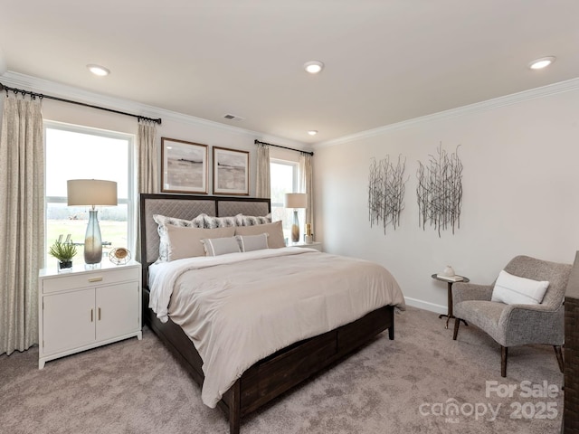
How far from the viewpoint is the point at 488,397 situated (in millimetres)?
2035

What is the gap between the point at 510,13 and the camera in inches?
70.5

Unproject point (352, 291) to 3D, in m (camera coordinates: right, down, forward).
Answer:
(0.56, 0.66, 2.44)

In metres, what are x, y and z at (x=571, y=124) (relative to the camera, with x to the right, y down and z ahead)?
(2.84, -0.93, 2.77)

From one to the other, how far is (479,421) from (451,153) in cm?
296

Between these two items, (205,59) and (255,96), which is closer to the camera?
(205,59)

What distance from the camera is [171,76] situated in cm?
267

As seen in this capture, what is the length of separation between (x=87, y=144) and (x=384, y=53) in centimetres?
328

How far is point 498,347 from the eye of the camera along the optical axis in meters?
2.77

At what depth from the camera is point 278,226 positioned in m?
3.91

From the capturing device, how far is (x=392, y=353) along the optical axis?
8.69ft

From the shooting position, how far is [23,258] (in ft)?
8.63

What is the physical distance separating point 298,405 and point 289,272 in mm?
962

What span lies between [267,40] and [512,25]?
1.73 m

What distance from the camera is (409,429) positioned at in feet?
5.70

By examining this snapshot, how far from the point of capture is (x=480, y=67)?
2463 mm

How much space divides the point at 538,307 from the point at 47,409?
372cm

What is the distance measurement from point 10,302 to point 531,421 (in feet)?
14.1

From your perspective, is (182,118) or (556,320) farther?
(182,118)

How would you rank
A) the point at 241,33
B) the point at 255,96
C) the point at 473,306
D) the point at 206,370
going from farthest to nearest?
the point at 255,96 → the point at 473,306 → the point at 241,33 → the point at 206,370

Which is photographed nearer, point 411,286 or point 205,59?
point 205,59

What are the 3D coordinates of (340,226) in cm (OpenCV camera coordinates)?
(92, 17, 495)

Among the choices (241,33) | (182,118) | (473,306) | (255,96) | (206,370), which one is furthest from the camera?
(182,118)
